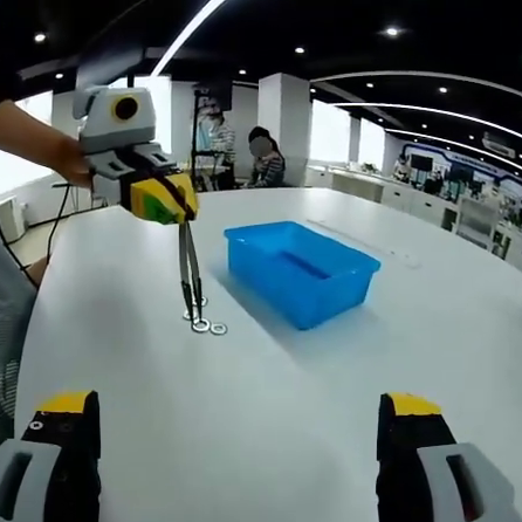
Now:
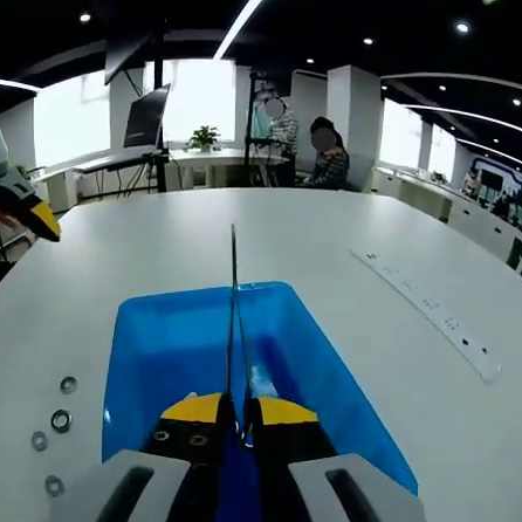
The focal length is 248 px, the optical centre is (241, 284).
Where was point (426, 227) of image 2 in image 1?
[361, 205]
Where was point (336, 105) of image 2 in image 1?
[267, 112]
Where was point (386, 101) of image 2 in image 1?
[315, 102]
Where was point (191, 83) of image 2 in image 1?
hidden
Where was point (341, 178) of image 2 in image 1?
[278, 179]
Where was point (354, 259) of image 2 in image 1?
[312, 224]
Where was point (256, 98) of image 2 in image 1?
[199, 114]
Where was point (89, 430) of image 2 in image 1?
[222, 299]
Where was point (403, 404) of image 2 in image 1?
hidden
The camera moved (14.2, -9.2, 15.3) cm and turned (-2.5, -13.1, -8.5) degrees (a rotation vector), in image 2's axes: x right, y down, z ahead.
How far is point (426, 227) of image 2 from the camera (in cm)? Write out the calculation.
In image 1: (361, 205)
Lens distortion: too large to triangulate
Depth ≈ 54.3 cm
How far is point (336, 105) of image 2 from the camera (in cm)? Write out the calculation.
In image 1: (267, 112)
Lens distortion: too large to triangulate
Depth ≈ 321.4 cm
